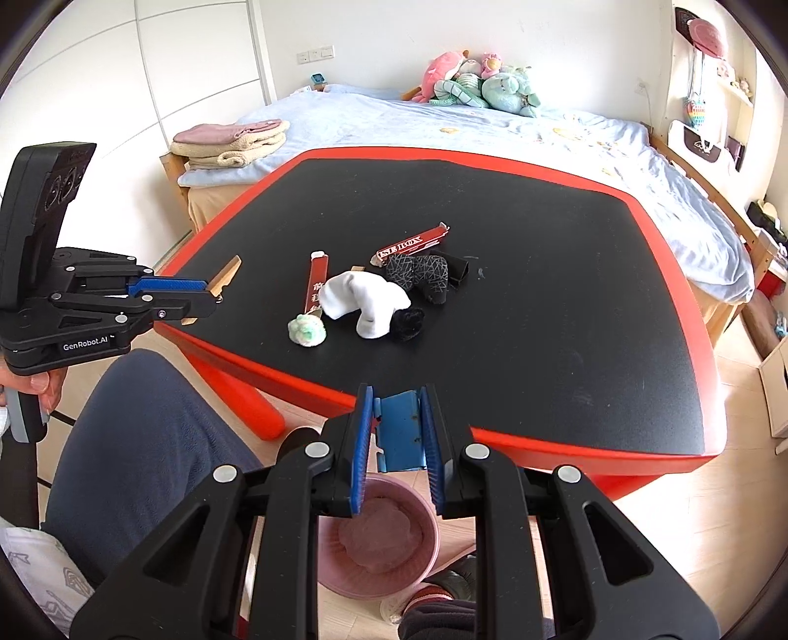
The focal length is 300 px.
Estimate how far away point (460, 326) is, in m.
0.254
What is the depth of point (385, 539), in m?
0.492
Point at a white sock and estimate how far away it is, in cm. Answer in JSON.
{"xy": [348, 292], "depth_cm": 24.6}
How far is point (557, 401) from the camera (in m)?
0.200
